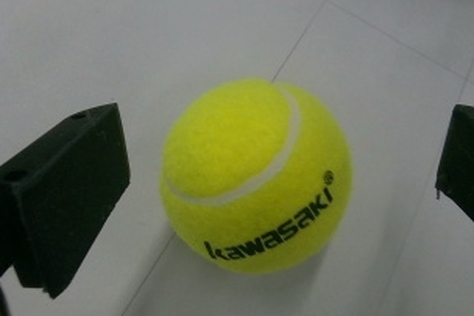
<question>Can you estimate how wide the tennis ball actually is, in m? Answer in JSON.</question>
<answer>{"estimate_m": 0.058}</answer>
